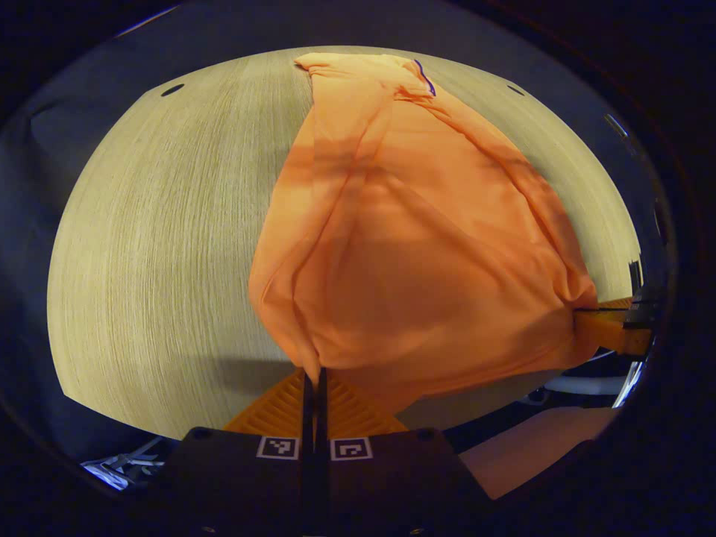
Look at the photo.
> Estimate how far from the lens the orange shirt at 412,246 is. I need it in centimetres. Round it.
17cm
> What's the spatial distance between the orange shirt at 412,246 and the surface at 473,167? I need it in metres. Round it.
0.14m
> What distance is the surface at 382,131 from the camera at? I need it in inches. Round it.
8in
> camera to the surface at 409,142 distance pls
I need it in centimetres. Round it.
20cm
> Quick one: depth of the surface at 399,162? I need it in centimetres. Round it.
19cm
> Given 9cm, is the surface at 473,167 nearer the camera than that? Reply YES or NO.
NO
